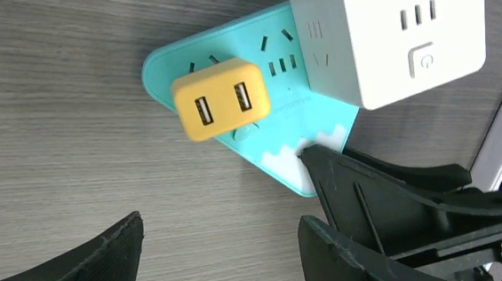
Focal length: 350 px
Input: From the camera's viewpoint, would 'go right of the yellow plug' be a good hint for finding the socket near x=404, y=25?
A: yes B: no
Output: A
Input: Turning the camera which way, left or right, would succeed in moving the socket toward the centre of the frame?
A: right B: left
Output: A
